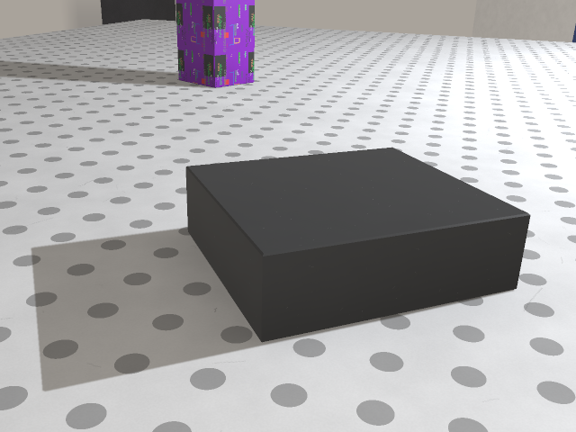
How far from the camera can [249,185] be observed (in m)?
0.312

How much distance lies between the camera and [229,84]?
79.7 cm

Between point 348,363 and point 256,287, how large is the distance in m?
0.047

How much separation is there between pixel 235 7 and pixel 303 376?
24.81 inches

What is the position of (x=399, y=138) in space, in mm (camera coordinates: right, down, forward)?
(104, -73, 573)

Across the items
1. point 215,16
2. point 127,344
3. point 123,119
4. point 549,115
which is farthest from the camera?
point 215,16

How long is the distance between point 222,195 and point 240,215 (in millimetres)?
27

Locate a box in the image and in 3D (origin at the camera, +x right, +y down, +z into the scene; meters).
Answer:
[348, 238], at (0.025, 0.009, 0.255)

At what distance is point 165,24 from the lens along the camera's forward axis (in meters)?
1.598

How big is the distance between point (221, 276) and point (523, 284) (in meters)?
0.150

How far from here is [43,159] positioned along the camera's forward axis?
1.571ft

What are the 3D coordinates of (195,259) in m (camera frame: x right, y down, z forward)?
(-0.049, 0.023, 0.324)

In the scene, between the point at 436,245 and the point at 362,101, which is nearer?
the point at 436,245

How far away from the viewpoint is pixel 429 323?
27.1cm

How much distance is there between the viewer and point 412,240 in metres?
0.265

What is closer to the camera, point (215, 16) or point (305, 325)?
point (305, 325)

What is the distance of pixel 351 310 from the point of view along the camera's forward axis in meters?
0.265

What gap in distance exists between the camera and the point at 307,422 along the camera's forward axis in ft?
0.688
